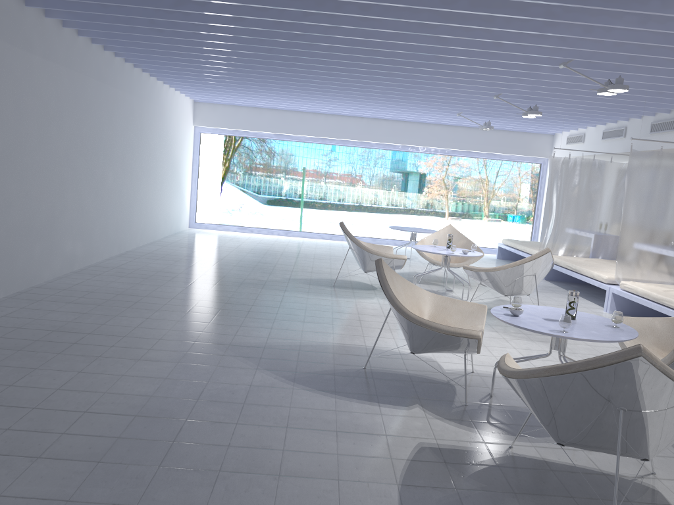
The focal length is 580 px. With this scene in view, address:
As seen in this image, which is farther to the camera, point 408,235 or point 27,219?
point 408,235

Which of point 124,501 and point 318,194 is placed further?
point 318,194

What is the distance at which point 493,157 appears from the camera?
11567 mm

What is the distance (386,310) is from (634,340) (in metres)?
2.39

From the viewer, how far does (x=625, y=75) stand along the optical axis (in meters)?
5.76

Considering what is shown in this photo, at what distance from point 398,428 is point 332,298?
315 cm

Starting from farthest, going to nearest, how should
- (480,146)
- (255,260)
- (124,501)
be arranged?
(480,146)
(255,260)
(124,501)

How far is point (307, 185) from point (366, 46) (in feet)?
26.0

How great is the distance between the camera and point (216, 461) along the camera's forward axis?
252cm

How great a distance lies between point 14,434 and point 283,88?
6.68 meters

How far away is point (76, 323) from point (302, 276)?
3280 mm

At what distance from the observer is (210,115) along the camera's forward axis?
36.8 feet

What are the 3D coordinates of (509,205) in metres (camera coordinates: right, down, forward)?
(3.93, -1.08, 13.34)

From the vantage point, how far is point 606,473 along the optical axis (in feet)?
8.98

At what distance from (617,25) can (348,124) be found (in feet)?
24.8

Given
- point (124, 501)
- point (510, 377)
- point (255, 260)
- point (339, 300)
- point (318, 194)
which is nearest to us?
point (124, 501)

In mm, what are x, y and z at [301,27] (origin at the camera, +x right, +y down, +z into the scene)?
(-306, -1921, 4973)

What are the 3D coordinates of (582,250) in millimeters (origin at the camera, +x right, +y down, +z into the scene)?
(3730, -35, 8856)

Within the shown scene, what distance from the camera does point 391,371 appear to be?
3.92 meters

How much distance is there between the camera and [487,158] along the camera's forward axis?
11.6 metres

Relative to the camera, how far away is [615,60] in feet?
16.6

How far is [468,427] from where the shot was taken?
312 centimetres
